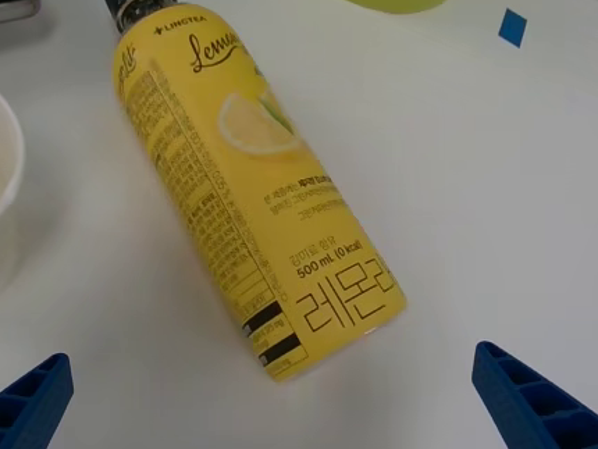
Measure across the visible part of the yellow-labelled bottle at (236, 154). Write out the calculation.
True size ≈ 5.8 cm
Edges: (170, 192), (291, 123)
Size in pixels = √((291 − 170)² + (192 − 123)²) = 139 px
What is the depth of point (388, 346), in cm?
26.3
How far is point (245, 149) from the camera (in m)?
0.212
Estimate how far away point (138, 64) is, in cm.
23.1
